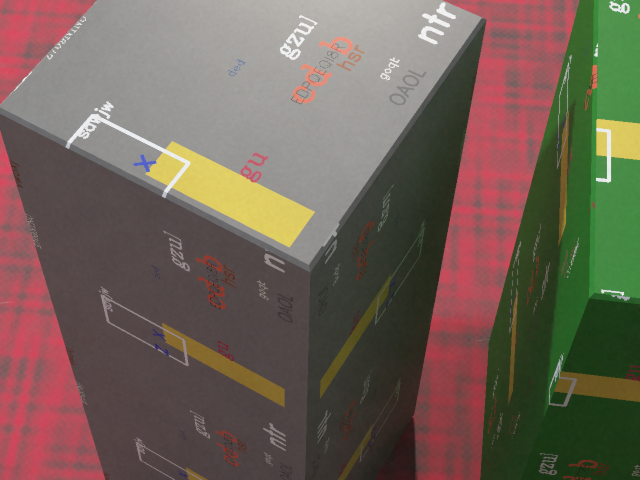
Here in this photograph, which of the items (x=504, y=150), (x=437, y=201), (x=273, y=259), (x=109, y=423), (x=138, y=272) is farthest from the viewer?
(x=504, y=150)

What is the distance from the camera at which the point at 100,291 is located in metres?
0.295

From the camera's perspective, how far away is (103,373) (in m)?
0.335

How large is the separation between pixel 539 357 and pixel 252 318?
0.075 meters

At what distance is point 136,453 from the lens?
0.371 metres

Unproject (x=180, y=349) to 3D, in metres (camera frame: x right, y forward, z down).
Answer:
(-0.031, 0.296, 0.025)

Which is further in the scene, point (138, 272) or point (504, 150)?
point (504, 150)

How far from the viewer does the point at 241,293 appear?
0.258 meters

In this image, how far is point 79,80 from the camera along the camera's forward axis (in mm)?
258

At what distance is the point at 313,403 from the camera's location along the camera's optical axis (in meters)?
0.287

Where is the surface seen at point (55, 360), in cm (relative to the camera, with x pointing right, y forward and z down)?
(-8.8, 43.6, 4.0)

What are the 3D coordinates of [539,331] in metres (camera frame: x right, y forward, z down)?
(0.051, 0.307, 0.021)

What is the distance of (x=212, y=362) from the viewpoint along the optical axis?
0.292m

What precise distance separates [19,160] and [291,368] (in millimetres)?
70

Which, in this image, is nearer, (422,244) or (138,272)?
(138,272)

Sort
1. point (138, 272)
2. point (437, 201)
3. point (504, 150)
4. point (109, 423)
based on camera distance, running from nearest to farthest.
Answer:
point (138, 272) < point (437, 201) < point (109, 423) < point (504, 150)

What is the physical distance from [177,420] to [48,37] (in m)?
0.230

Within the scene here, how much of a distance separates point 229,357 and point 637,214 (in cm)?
9.2

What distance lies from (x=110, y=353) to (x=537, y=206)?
0.115 meters

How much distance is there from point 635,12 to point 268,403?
0.116 m

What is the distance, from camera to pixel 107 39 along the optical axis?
10.40 inches

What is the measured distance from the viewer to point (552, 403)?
27.5 cm
